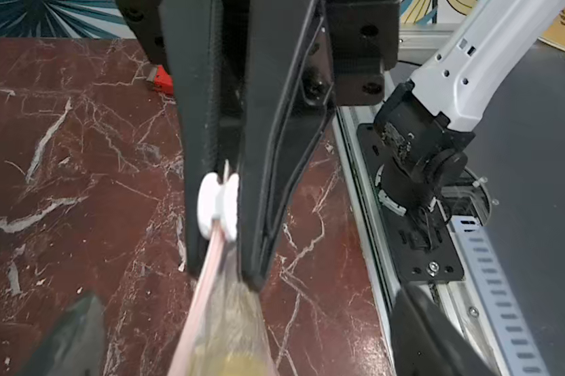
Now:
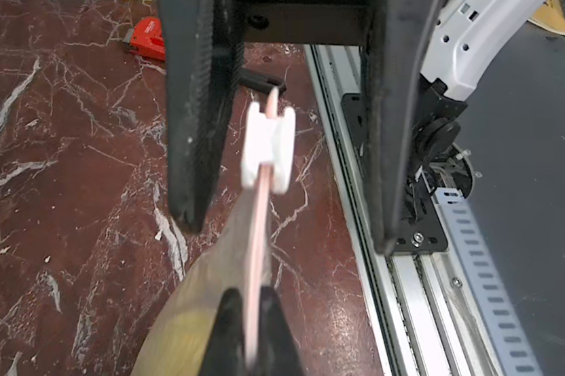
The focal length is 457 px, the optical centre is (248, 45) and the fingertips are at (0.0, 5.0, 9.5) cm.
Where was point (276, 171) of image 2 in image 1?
[223, 225]
